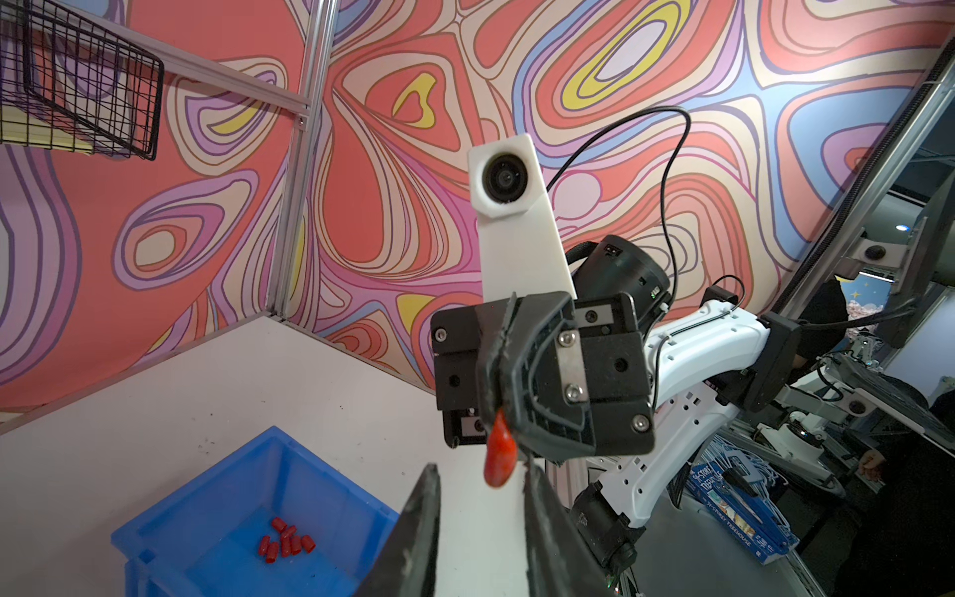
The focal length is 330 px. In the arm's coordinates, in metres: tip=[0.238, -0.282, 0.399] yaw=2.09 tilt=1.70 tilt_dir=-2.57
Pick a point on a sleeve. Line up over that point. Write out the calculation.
Sleeve: at (500, 454)
Where the gripper would land: (479, 482)
Gap right in the picture ≈ 0.002 m
Gap up in the picture ≈ -0.003 m
Picture right, in the arm's axes = (cos(yaw), sin(yaw)) = (cos(2.09), sin(2.09)) = (-0.496, 0.868)
Picture up, in the arm's axes = (-sin(yaw), cos(yaw)) = (-0.868, -0.496)
Move = gap right · picture right + gap up · picture up = 0.002 · (-0.496, 0.868) + (-0.003) · (-0.868, -0.496) = (0.002, 0.003) m
Goal = tip + move = (0.238, -0.282) + (0.002, 0.003) = (0.240, -0.279) m
Distance to move = √(0.002² + 0.003²) = 0.004 m
Lined up to begin with (within 0.02 m)? 0.004 < 0.02, so yes
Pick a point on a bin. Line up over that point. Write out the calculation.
Bin: at (232, 465)
Where the gripper would land: (479, 482)
Gap right in the picture ≈ -0.180 m
Gap up in the picture ≈ 0.210 m
Picture right, in the arm's axes = (cos(yaw), sin(yaw)) = (cos(2.09), sin(2.09)) = (-0.496, 0.868)
Picture up, in the arm's axes = (-sin(yaw), cos(yaw)) = (-0.868, -0.496)
Move = gap right · picture right + gap up · picture up = -0.180 · (-0.496, 0.868) + 0.210 · (-0.868, -0.496) = (-0.093, -0.260) m
Goal = tip + move = (0.238, -0.282) + (-0.093, -0.260) = (0.145, -0.542) m
Distance to move = √((-0.093)² + (-0.260)²) = 0.276 m
Lined up to begin with (within 0.02 m)? 0.276 ≥ 0.02, so no
